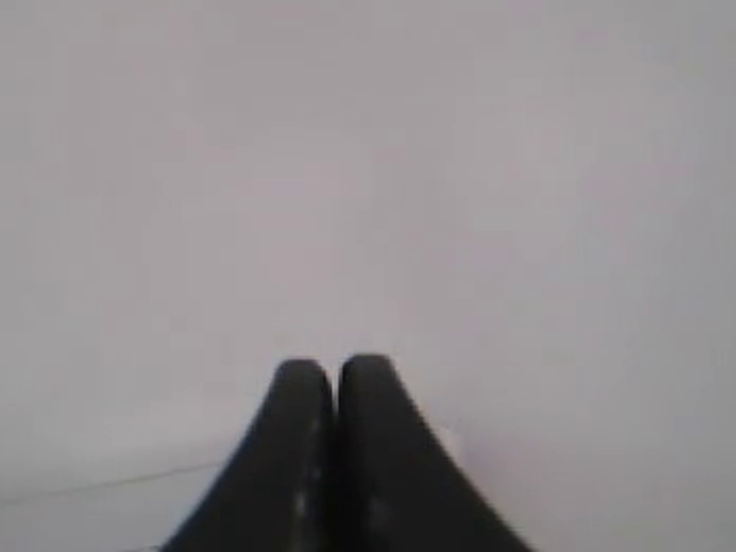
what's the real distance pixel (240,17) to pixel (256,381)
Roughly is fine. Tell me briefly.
Best guess: 231 mm.
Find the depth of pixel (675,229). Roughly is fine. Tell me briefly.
Close to 638 mm.
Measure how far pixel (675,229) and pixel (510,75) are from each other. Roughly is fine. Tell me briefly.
It comes to 136 mm.
